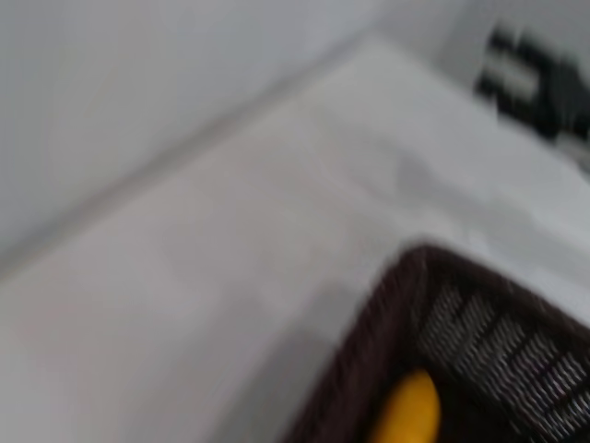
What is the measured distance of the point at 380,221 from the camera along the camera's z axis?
0.597m

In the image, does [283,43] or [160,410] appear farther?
[283,43]

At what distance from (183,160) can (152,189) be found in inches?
2.15

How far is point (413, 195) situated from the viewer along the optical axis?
64.0cm

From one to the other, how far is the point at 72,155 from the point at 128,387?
0.624ft

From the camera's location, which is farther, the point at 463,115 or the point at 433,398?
the point at 463,115

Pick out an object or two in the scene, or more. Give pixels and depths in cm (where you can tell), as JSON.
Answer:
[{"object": "banana", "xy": [406, 416], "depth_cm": 41.7}, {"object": "basket", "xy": [369, 351]}]

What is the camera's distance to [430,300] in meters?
0.448

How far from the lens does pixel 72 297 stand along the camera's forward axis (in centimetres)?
45.0

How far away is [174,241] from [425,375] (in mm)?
247

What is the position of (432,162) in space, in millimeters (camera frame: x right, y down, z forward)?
(176, -75, 689)

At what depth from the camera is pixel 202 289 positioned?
19.15 inches

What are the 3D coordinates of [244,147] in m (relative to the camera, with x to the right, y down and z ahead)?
(-0.049, -0.085, 0.618)

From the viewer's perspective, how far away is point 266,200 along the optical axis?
0.574 meters

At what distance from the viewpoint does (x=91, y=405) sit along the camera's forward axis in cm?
40.1

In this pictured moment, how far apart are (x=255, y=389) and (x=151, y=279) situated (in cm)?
12.9

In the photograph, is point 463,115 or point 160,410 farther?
point 463,115

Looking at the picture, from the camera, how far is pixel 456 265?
0.415m
